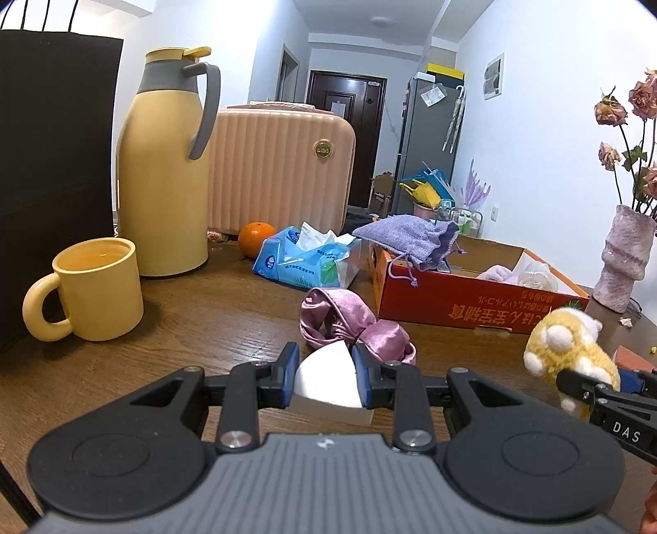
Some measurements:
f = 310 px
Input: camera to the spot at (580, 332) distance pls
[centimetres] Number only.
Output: 17.8
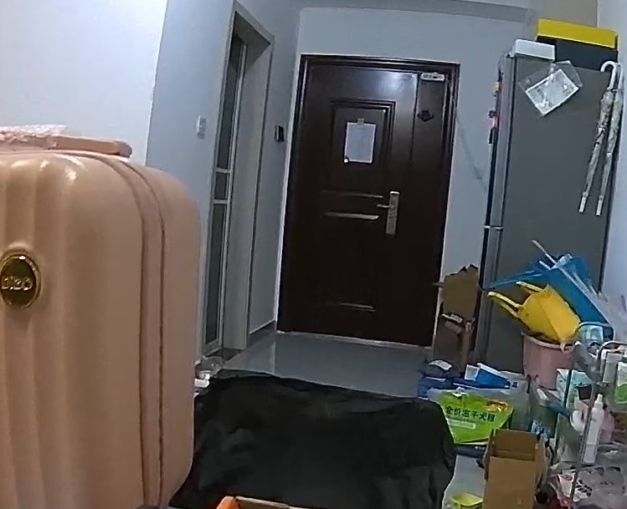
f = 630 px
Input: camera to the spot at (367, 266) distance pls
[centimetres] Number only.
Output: 464.8
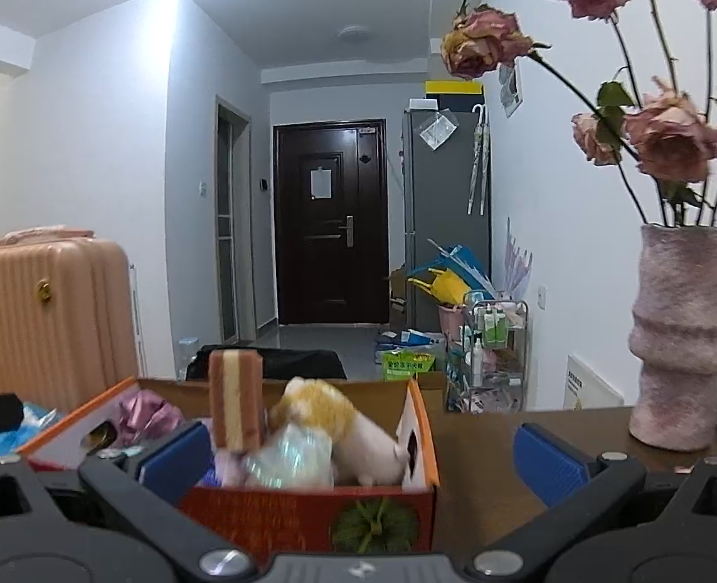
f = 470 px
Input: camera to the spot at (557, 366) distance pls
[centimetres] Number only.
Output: 155.0
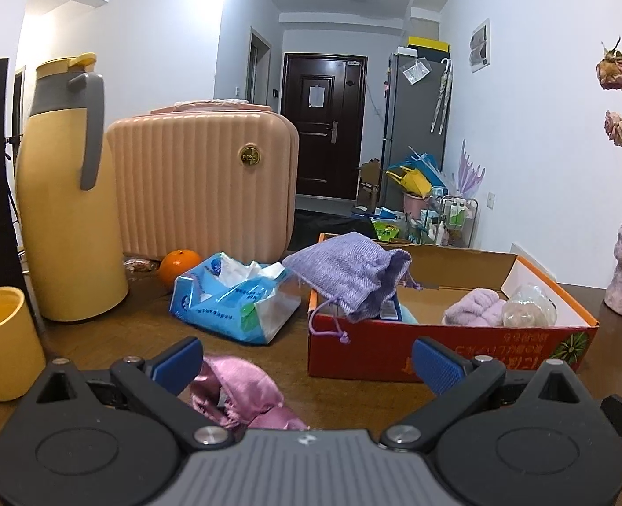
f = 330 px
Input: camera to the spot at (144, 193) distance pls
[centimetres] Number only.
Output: 44.5
